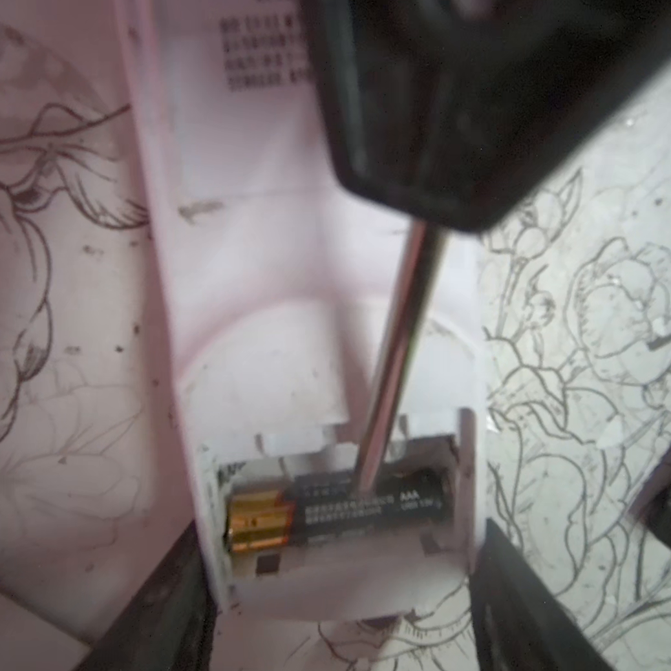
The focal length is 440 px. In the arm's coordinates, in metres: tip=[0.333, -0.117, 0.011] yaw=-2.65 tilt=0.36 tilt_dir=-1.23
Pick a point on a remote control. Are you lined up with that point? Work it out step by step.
Remote control: at (317, 319)
Going straight down, the gripper lands at: (338, 548)
Gap right in the image ≈ -0.004 m
Gap up in the image ≈ 0.049 m
Image right, in the arm's axes = (cos(yaw), sin(yaw)) = (cos(-2.65), sin(-2.65)) = (-0.882, -0.472)
Image up, in the arm's axes = (-sin(yaw), cos(yaw)) = (0.472, -0.882)
Move = gap right × image right + gap up × image up = -0.004 × (-0.882, -0.472) + 0.049 × (0.472, -0.882) = (0.027, -0.041) m
New position = tip + move = (0.333, -0.117) + (0.027, -0.041) = (0.360, -0.158) m
Distance to move = √(0.027² + (-0.041)²) = 0.049 m
Lined up (within 0.02 m)? 0.049 ≥ 0.02, so no
